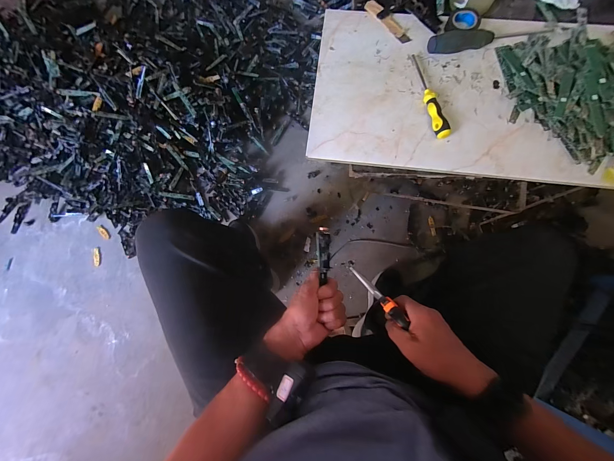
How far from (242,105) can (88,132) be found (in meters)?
0.46

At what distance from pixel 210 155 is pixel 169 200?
0.19 metres

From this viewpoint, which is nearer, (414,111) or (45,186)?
(414,111)

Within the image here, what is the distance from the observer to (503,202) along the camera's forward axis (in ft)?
2.49

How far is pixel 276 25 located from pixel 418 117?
30.79 inches

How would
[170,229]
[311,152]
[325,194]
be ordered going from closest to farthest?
[170,229] < [311,152] < [325,194]

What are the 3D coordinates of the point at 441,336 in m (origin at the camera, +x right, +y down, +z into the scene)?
(0.162, 0.128, 0.312)

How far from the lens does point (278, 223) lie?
83.5cm

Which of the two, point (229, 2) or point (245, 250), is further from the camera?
point (229, 2)

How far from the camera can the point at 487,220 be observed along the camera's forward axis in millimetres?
770

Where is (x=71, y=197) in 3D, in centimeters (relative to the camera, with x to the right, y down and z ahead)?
(-75.2, -10.7, 82.5)

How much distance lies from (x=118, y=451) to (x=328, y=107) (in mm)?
1022

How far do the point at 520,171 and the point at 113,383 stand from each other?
3.584 feet

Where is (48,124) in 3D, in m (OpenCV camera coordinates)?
(-0.765, -0.313, 0.763)

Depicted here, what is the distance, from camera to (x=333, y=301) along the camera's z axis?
36.9 centimetres

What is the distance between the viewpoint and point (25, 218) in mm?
849

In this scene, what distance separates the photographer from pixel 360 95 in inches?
16.87

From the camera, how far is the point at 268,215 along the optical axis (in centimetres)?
84.1

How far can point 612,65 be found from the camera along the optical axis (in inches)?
15.09

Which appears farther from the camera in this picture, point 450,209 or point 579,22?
point 450,209

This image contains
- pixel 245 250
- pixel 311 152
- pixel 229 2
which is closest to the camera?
pixel 311 152

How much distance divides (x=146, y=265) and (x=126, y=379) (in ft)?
2.04

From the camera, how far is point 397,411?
28.7 cm
